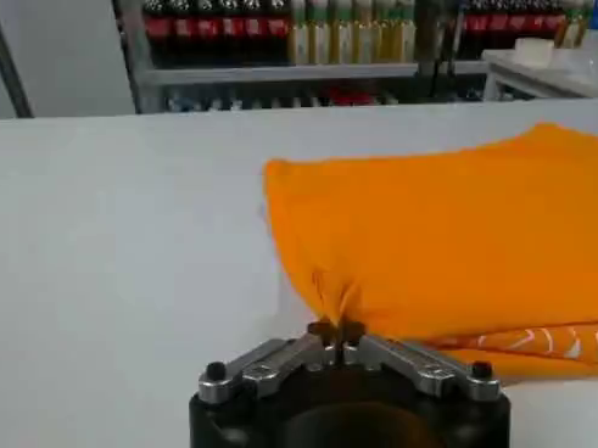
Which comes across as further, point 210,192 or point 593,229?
point 210,192

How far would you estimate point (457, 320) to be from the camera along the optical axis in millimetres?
249

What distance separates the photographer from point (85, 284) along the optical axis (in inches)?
11.70

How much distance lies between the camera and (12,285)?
297 millimetres

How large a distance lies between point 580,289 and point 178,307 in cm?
27.8

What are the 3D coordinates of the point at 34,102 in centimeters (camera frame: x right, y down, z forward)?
(-116.6, -53.4, 180.6)

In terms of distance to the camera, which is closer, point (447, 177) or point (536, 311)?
point (536, 311)

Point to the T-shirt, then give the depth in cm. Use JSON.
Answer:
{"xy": [493, 230], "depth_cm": 33.4}

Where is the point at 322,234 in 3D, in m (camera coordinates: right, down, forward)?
(0.020, 0.009, 0.341)

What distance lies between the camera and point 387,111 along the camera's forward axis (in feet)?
2.166

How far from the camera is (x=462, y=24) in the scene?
1.337 m

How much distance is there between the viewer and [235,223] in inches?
14.51

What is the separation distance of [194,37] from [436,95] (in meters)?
0.801

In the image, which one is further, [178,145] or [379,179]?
[178,145]

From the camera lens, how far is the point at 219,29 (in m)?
1.238

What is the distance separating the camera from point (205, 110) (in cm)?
140.3

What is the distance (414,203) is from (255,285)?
182 mm

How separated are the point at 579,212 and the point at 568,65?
929mm
